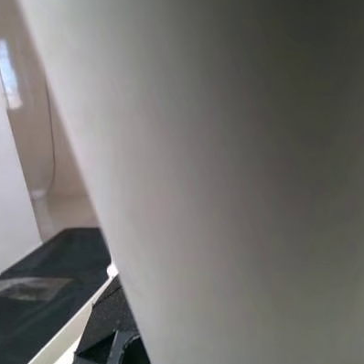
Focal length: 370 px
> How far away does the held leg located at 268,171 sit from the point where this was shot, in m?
0.043 m.
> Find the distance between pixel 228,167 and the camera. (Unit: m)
Looks like 0.044 m.
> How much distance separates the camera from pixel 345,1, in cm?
3.7 cm.
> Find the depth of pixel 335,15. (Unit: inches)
Maybe 1.5 in.
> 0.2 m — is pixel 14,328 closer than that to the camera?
Nope
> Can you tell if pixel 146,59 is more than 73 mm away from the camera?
Nope
